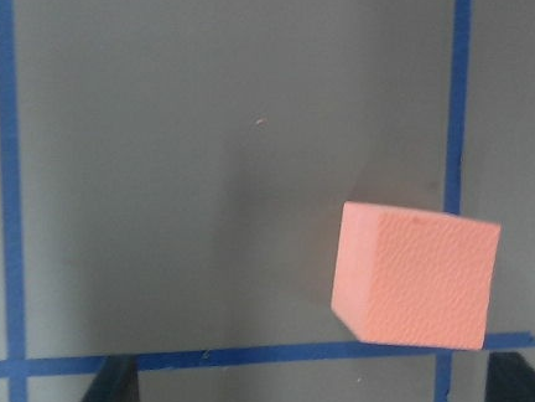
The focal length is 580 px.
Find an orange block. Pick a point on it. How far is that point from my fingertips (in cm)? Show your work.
Where the fingertips would meet: pixel (310, 369), depth ≈ 15.9 cm
Orange block: pixel (414, 268), depth ≈ 26.8 cm
Ahead = object depth - fingertip depth = 26.8 - 15.9 = 10.9 cm
Right of the fingertips ≈ 5.6 cm
Down from the fingertips ≈ -2.0 cm
Straight-line distance = √(ahead² + right² + down²) = √(10.9² + 5.6² + (-2.0)²) = 12.4 cm
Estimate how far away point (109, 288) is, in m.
0.310
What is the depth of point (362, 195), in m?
0.323
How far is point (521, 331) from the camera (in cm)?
34.6
